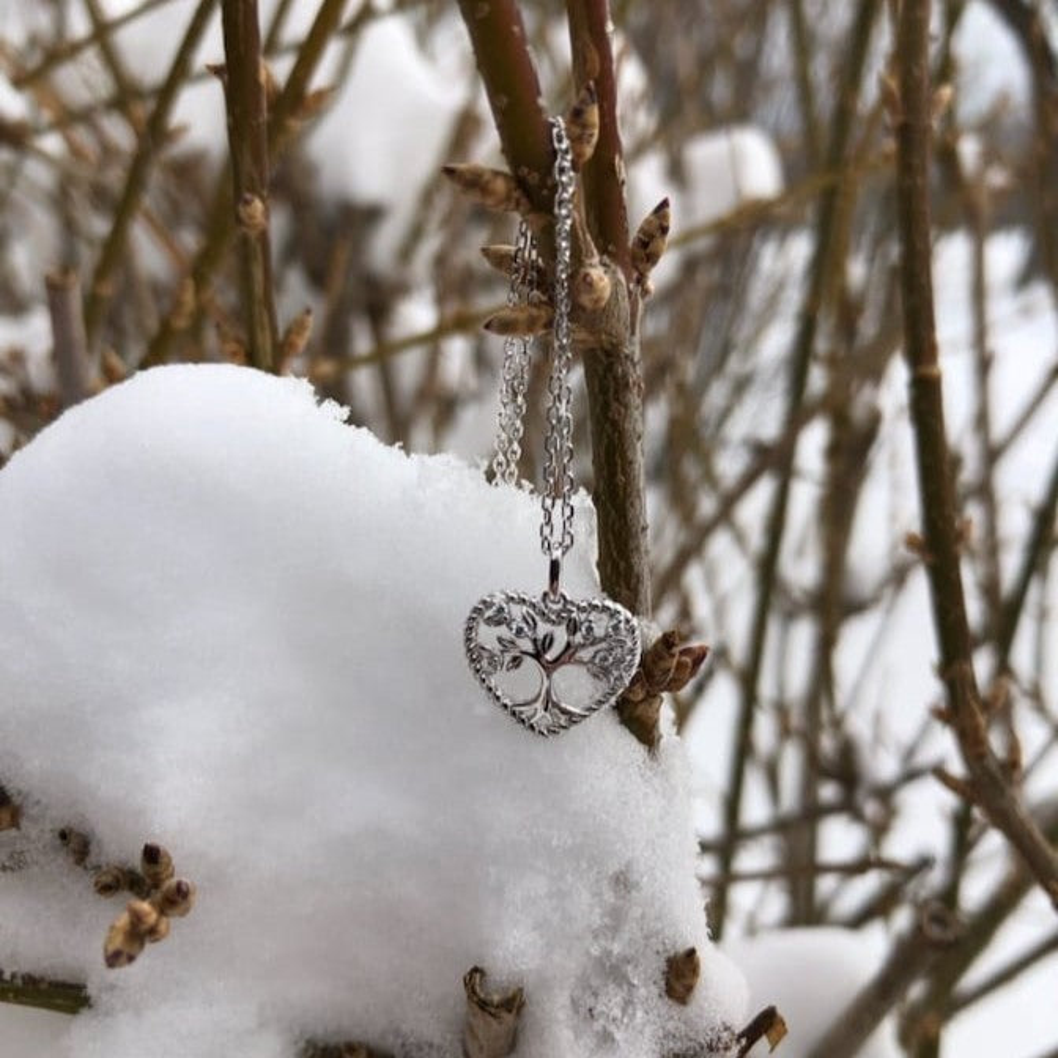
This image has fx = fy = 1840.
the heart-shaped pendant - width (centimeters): 1.6
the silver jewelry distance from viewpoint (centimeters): 17.0
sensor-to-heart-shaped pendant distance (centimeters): 17.0
